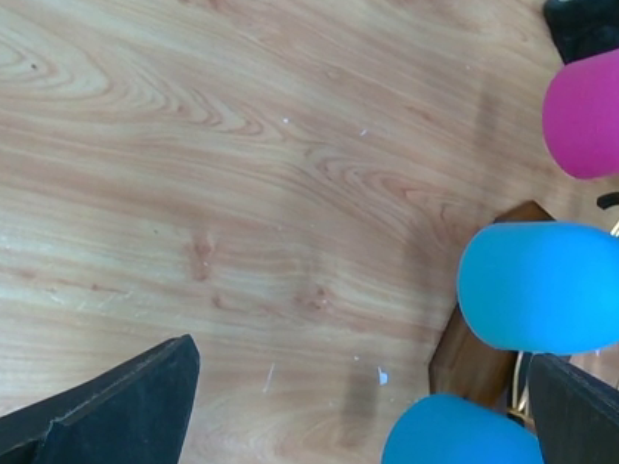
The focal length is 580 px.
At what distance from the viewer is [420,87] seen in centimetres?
48.3

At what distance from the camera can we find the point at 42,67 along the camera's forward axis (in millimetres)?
368

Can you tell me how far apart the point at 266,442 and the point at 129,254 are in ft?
0.52

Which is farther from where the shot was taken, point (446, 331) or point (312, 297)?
point (446, 331)

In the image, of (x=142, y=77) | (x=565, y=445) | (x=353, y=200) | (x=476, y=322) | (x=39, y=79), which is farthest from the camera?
(x=353, y=200)

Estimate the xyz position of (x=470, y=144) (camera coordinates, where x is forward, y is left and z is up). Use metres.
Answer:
(0.501, -0.141, 0.076)

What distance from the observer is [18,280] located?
351 millimetres

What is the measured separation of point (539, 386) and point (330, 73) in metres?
0.36

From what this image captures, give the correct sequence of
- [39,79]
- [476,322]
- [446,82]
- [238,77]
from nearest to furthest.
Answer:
[476,322]
[39,79]
[238,77]
[446,82]

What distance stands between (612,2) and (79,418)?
565 mm

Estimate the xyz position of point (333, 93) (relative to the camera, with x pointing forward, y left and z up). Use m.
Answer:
(0.449, -0.019, 0.104)

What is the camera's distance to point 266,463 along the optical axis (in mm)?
401

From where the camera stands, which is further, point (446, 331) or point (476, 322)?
point (446, 331)

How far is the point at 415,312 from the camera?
0.46 m

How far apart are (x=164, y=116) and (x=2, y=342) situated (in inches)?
6.71

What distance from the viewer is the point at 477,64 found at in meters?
0.51

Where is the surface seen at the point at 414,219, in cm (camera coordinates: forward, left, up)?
(46.9, -8.6, 1.0)

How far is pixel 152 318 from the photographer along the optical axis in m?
0.38

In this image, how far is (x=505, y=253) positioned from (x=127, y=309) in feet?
0.77

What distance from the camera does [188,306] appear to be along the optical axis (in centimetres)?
39.0

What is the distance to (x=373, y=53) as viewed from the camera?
467 millimetres

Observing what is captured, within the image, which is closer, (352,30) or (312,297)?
(312,297)

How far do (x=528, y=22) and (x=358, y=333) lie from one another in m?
0.34
